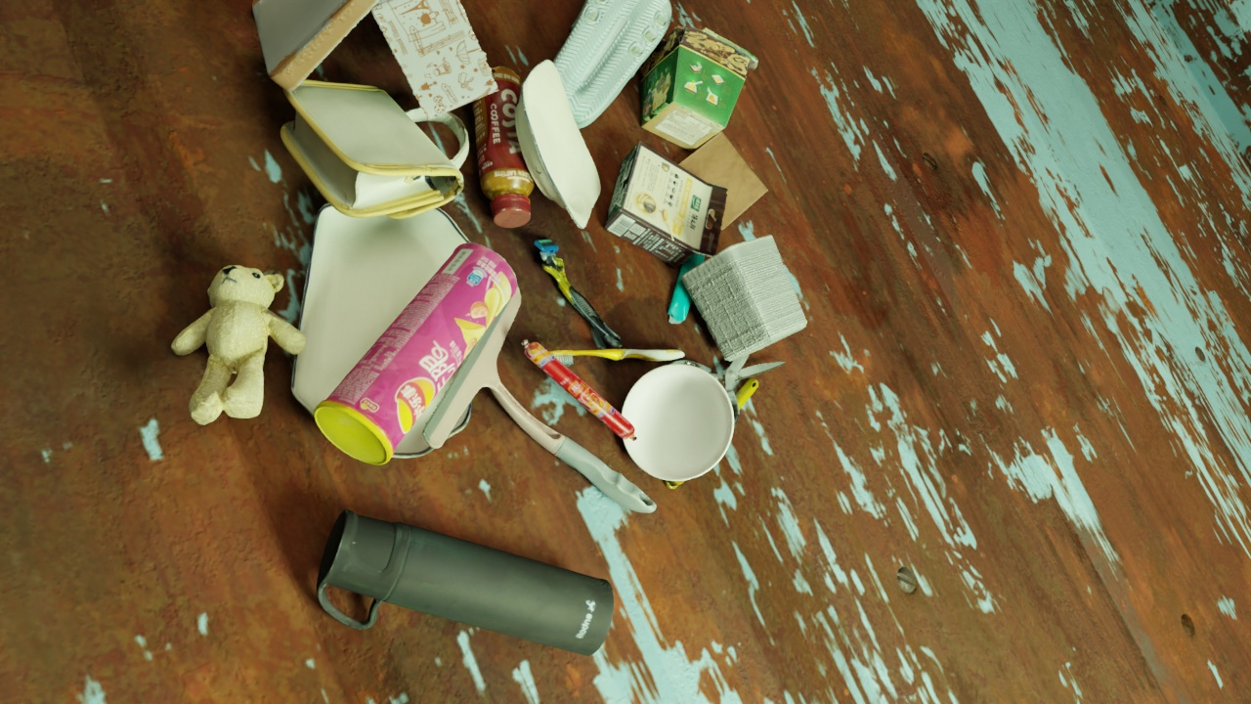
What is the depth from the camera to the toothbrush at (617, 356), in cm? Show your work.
Edge pixels: (552, 355), (685, 355)
Physical span across the view: about 14.1 cm
Span in the image = 685 - 552 = 133 px
Focal length: about 900 px
Depth = focal length * physical span / span in the image = 900 * 14.1 / 133 = 95.4 cm
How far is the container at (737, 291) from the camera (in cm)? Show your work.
Edge pixels: (722, 250), (769, 346)
Physical span across the view: about 12.3 cm
Span in the image = sqrt((769 - 722)^2 + (346 - 250)^2) = 107 px
Depth = focal length * physical span / span in the image = 900 * 12.3 / 107 = 103.5 cm
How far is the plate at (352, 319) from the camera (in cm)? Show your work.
Edge pixels: (440, 210), (397, 458)
Physical span across the view: about 23.2 cm
Span in the image = sqrt((440 - 397)^2 + (458 - 210)^2) = 252 px
Depth = focal length * physical span / span in the image = 900 * 23.2 / 252 = 82.9 cm
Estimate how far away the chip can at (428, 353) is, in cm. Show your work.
Edge pixels: (505, 260), (339, 450)
Physical span across the view: about 21.7 cm
Span in the image = sqrt((505 - 339)^2 + (450 - 260)^2) = 252 px
Depth = focal length * physical span / span in the image = 900 * 21.7 / 252 = 77.5 cm
